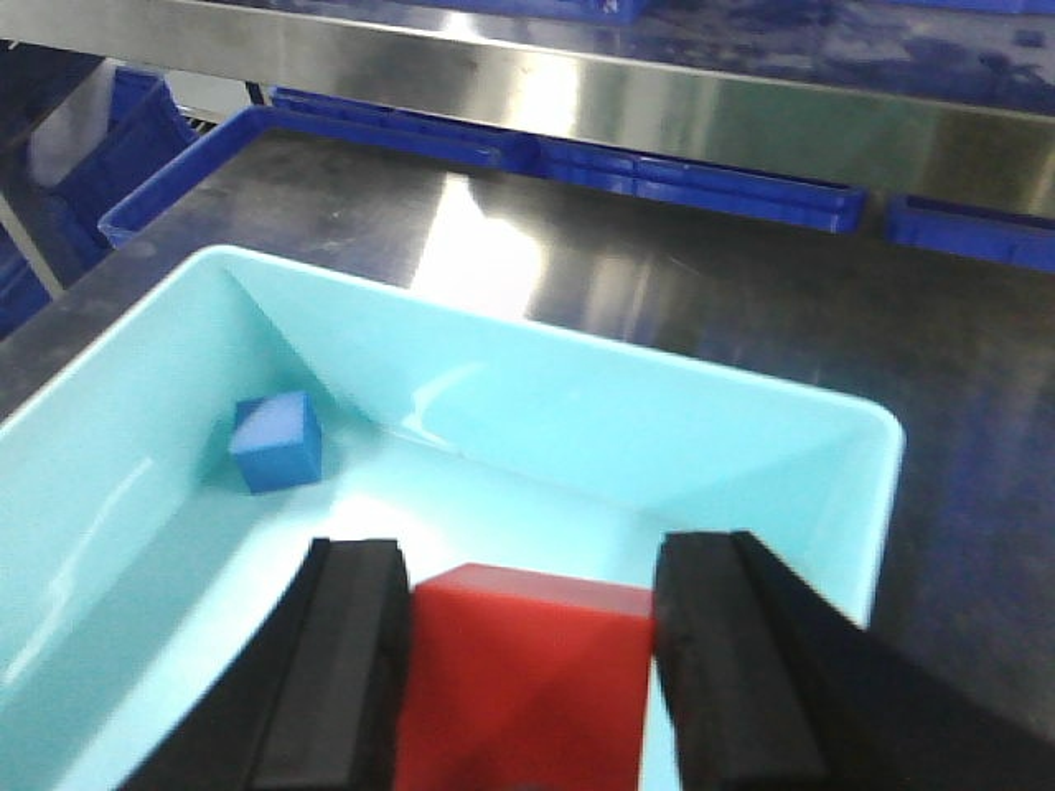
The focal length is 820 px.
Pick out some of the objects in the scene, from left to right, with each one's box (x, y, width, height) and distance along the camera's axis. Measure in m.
- light blue plastic bin: [0, 247, 903, 544]; 0.390 m
- blue plastic tray: [51, 68, 147, 201]; 1.494 m
- blue plastic tray: [99, 107, 410, 140]; 1.115 m
- blue cube: [229, 391, 92, 103]; 0.388 m

